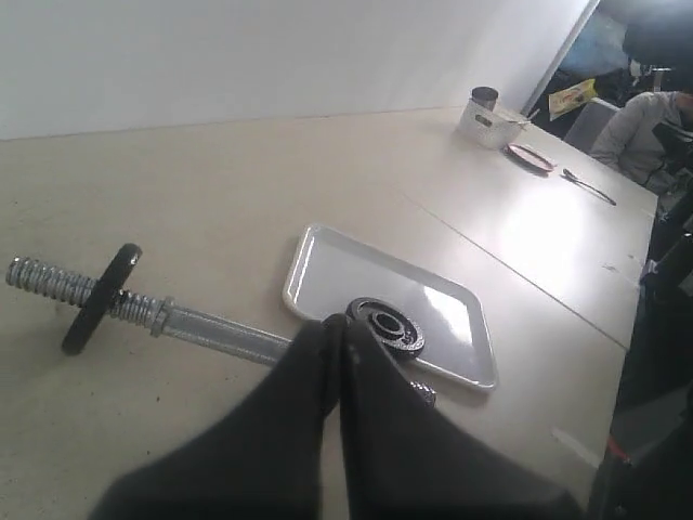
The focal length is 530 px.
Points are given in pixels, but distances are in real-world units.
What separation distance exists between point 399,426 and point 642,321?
0.945 meters

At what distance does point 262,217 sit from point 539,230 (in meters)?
0.609

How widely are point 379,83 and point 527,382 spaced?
30.55 inches

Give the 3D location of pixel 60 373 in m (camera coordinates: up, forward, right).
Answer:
(-0.101, 0.395, -0.208)

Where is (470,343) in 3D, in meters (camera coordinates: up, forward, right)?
(-0.128, 0.634, 0.150)

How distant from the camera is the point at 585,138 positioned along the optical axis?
2.357 metres

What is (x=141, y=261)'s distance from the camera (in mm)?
529

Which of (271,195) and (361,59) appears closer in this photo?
(271,195)

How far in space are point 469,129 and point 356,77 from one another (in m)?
0.486

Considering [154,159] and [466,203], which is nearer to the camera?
[154,159]

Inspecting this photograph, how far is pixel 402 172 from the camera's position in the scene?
1021 millimetres

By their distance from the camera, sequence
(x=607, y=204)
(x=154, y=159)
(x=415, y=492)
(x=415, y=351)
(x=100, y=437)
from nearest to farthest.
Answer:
(x=415, y=492) < (x=100, y=437) < (x=415, y=351) < (x=154, y=159) < (x=607, y=204)

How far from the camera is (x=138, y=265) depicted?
52.2 centimetres

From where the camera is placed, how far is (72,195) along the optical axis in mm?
572

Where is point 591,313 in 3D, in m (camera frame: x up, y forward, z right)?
(-0.120, 0.830, 0.382)

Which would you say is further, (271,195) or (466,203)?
(466,203)

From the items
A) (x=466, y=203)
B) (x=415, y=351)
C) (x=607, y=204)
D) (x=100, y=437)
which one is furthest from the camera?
(x=607, y=204)

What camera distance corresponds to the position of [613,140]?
196.4cm

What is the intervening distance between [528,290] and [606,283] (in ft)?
0.768

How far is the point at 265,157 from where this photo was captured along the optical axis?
2.754 ft

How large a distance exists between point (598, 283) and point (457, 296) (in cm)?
37.0

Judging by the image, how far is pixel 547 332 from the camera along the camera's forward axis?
73.0 centimetres

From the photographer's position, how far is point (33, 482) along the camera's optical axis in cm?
32.9
